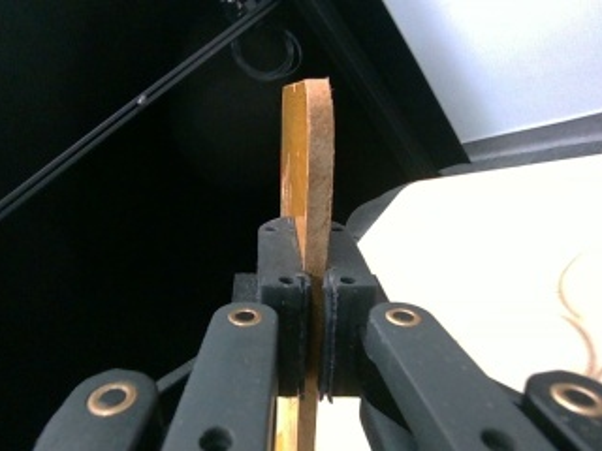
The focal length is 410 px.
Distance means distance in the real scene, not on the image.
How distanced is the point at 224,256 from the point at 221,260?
0.019m

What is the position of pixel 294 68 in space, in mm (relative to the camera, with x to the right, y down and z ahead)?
(-28, -589, 1533)

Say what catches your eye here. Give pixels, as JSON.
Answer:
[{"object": "board", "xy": [305, 149]}]

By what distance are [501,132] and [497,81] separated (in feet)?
0.709

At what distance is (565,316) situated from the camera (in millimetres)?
324

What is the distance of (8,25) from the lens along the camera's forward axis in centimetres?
101.6

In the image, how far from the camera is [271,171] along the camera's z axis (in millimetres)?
1474

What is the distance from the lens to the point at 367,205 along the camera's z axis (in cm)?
180.4

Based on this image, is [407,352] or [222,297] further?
[222,297]

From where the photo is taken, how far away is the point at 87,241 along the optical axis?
111.2 centimetres

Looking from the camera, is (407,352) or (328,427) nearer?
(407,352)

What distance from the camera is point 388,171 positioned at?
67.15 inches

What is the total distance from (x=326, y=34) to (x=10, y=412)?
59.33 inches

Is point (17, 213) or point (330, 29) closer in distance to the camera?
point (17, 213)

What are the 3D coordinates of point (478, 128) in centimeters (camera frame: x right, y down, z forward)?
(71.5, -39.3, 171.8)

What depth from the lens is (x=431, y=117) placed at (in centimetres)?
153.8

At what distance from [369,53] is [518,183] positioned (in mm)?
1146

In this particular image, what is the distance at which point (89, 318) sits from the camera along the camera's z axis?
111.2cm
